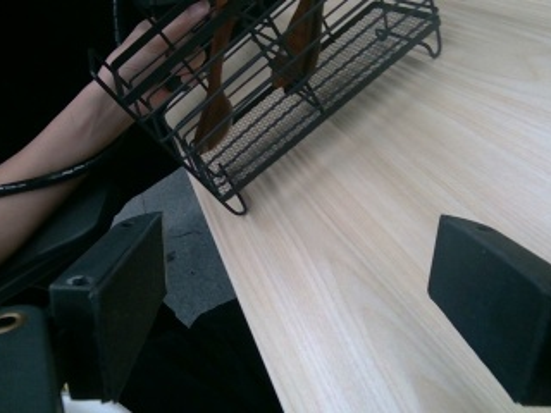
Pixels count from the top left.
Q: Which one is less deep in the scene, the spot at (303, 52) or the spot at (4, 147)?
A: spot at (303, 52)
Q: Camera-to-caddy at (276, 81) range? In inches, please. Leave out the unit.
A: 11.9
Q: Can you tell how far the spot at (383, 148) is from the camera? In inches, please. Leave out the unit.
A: 10.5
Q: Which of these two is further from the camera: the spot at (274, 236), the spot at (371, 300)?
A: spot at (274, 236)
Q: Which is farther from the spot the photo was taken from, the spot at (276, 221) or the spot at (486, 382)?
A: spot at (276, 221)
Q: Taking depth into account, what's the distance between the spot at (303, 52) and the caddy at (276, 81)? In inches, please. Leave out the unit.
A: 1.6
